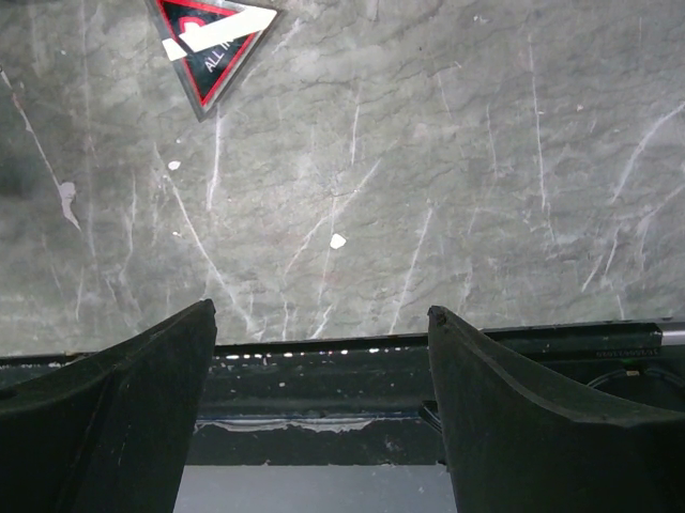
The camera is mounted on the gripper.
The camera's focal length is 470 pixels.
**For alignment with the red token at <211, 43>, would you move the gripper left or right?**
left

**What is the distance between the camera and the red token at <211, 43> (cm)? Digits only.**
23.0

